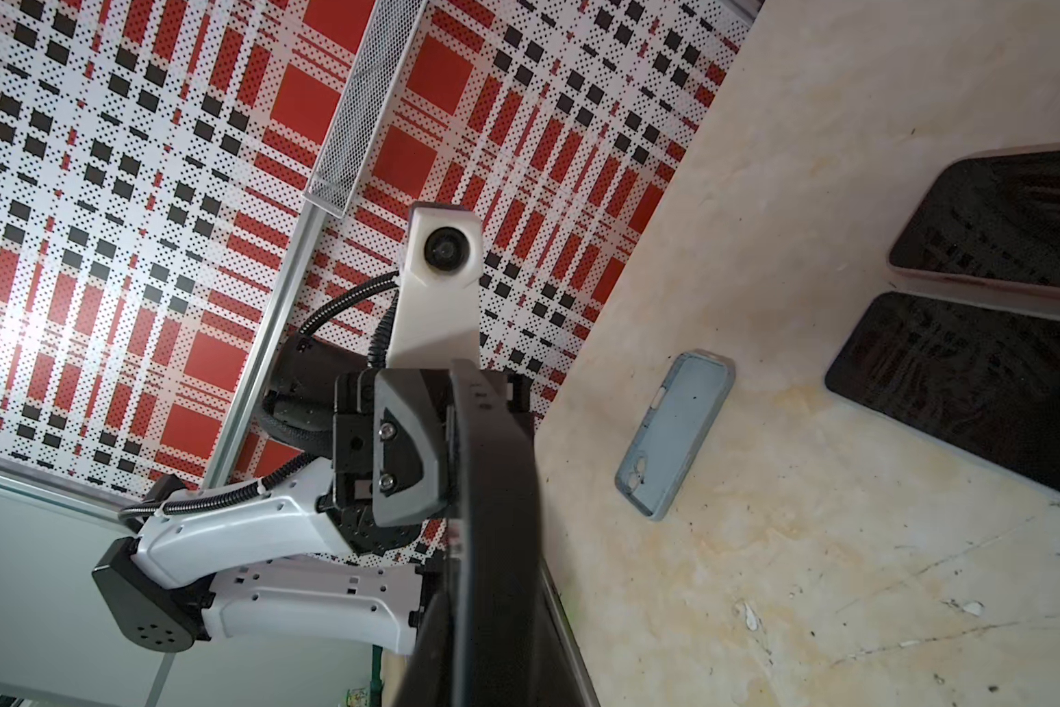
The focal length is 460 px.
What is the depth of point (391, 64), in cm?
56.5
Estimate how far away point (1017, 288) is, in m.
0.242
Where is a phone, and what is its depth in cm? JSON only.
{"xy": [1011, 384], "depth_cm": 22.9}
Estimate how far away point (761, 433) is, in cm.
35.6
